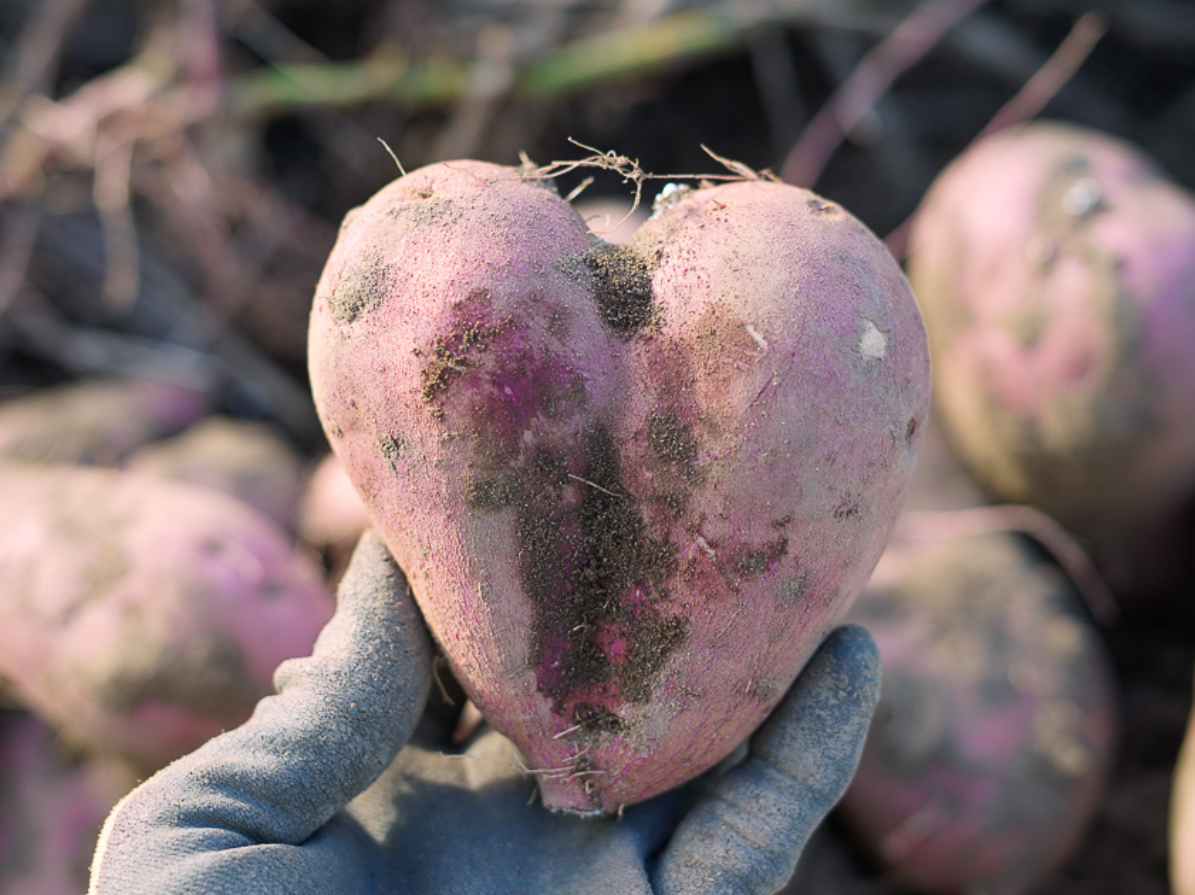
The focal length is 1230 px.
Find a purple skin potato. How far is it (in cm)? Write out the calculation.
Position in the image: (623, 452)
Edge pixels: (452, 162), (770, 708)
Size in pixels = sqrt((770 - 452)^2 + (708 - 162)^2) = 632 px
Physical size: about 11.8 cm
Distance = focal length * physical size / size in pixels = 1230 * 11.8 / 632 = 23.0 cm
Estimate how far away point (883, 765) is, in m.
0.344
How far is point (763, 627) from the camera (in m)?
0.232
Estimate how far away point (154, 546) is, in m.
0.308
